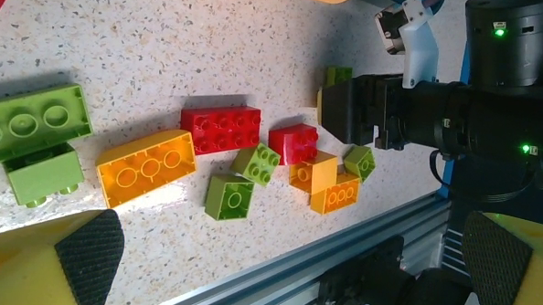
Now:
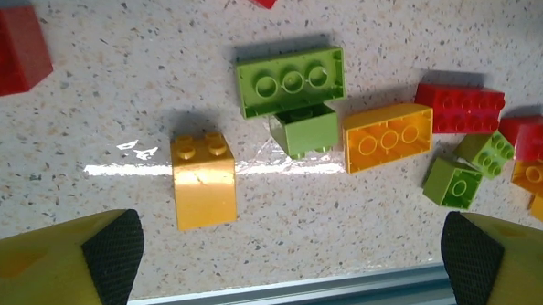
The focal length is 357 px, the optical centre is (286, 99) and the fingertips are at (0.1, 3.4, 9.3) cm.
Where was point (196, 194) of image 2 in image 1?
out of view
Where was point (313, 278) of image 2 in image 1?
out of view
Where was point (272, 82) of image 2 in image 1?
out of view
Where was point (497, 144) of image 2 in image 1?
[262, 155]
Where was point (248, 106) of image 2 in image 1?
out of view
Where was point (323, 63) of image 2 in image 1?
[61, 102]
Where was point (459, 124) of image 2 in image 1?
[221, 143]
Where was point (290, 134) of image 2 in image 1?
[16, 182]
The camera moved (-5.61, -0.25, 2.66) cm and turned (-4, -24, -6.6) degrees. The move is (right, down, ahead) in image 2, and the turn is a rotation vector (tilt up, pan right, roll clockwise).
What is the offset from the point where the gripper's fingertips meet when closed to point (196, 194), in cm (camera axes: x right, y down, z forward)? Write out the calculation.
In image 1: out of view, so can't triangulate
Depth ≈ 18.3 cm
Right of the camera = (x - centre x) * depth / focal length = (196 - 286) * 18.3 / 357 = -4.6 cm
Down from the camera = (y - centre y) * depth / focal length = (194 - 99) * 18.3 / 357 = 4.9 cm
From the fingertips = (right, down, depth) - fingertips = (-4.6, 4.9, 18.3) - (0.1, 3.4, 9.3) = (-4.7, 1.5, 9.0) cm
If I closed now, would that point be between the fingertips? no
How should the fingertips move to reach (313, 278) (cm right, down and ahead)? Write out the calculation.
In image 1: out of view, so can't triangulate
Depth ≈ 27.0 cm
Right of the camera ≈ 2.0 cm
Down from the camera ≈ 13.7 cm
From the fingertips = (right, down, depth) - fingertips = (2.0, 13.7, 27.0) - (0.1, 3.4, 9.3) = (1.9, 10.3, 17.7) cm
If I closed now, would that point be between the fingertips? no
